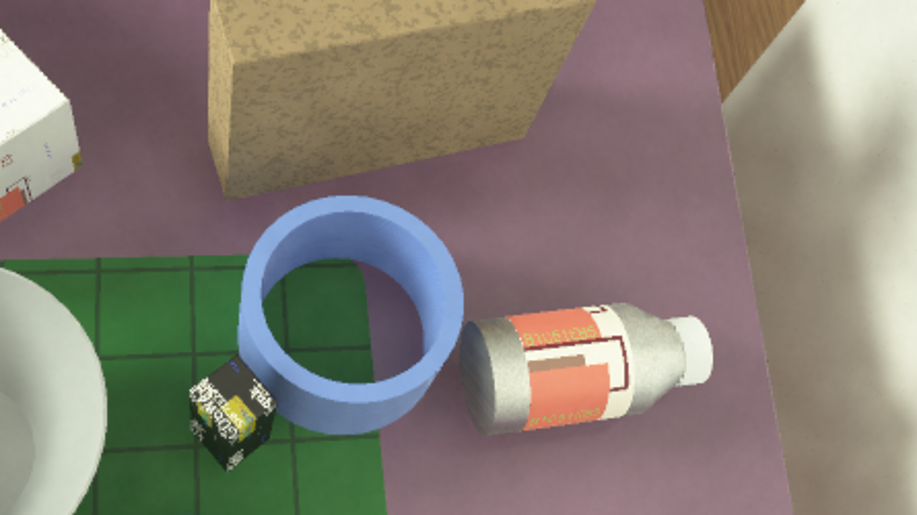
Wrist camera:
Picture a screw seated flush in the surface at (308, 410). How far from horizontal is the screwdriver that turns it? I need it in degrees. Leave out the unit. 0
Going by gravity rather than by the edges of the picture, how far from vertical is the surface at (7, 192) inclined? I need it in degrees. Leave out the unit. 0
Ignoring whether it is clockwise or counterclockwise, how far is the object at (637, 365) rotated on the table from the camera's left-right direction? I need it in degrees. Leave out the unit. 12
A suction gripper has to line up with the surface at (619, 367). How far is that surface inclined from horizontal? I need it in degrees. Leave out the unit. 24
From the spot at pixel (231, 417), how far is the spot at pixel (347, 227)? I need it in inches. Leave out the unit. 4.2
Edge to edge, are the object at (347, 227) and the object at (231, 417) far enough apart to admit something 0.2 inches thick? yep
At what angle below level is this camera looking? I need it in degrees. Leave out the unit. 62
